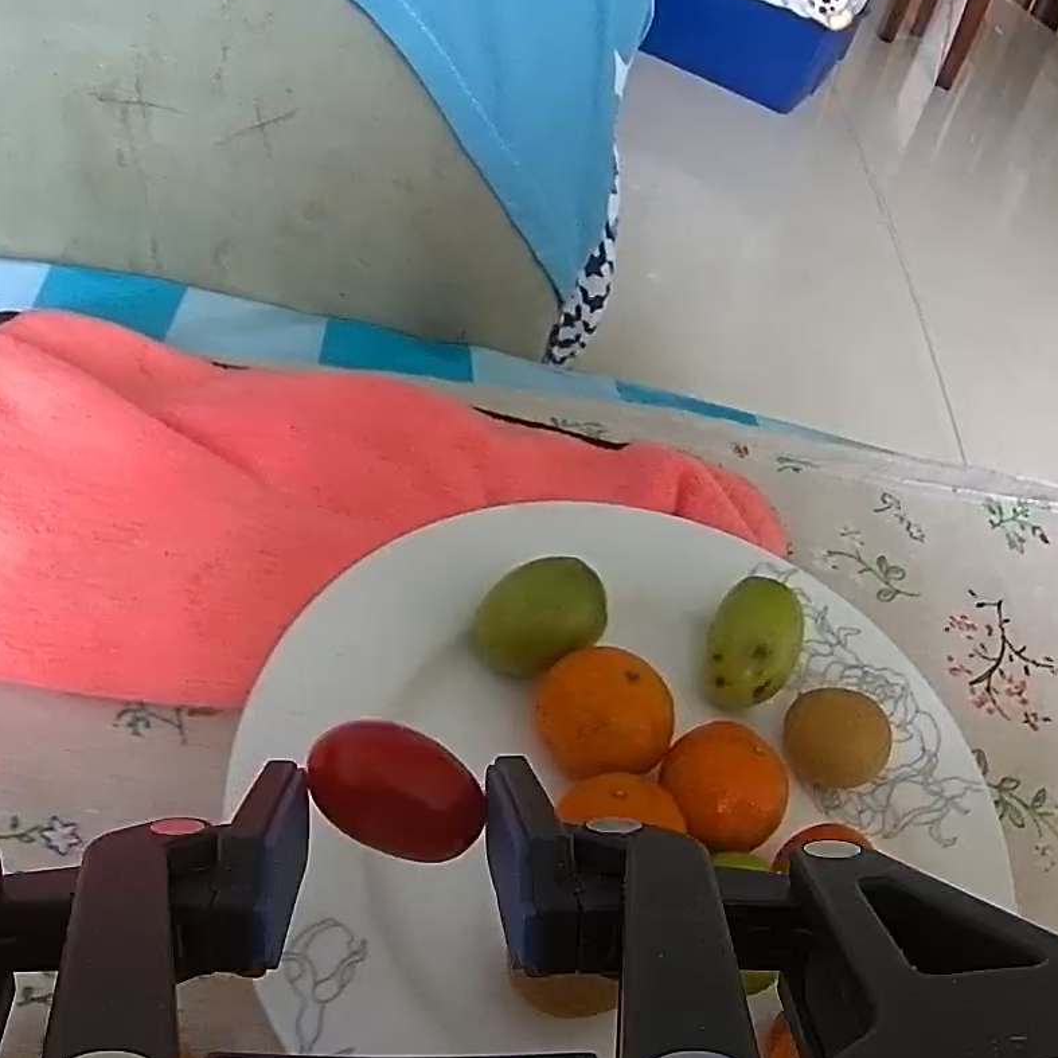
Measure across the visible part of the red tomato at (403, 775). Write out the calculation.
Real size ≈ 1.8 cm
Edges: (368, 846), (424, 734)
Apparent size = √((424 − 368)² + (846 − 734)²) = 125 px
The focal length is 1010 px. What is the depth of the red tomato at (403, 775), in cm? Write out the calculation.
Depth = focal length × real size / apparent size = 1010 × 1.8 / 125 = 14.5 cm
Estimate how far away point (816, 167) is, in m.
1.408
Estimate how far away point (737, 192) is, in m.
1.275
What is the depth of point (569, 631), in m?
0.247
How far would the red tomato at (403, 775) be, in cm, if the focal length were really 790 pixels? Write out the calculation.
Depth = focal length × real size / apparent size = 790 × 1.8 / 125 = 11.4 cm
